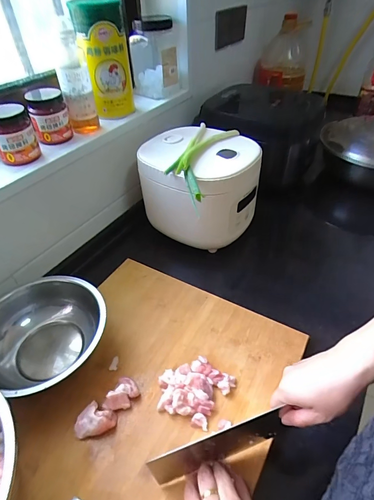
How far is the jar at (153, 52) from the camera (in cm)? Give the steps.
Edge pixels: (151, 15), (156, 99)
True size: about 20.8 cm
Size in the image = sqrt((156 - 151)^2 + (99 - 15)^2) = 84 px
Focal length: about 310 px
Distance from the camera = focal length * true size / size in the image = 310 * 20.8 / 84 = 76.8 cm
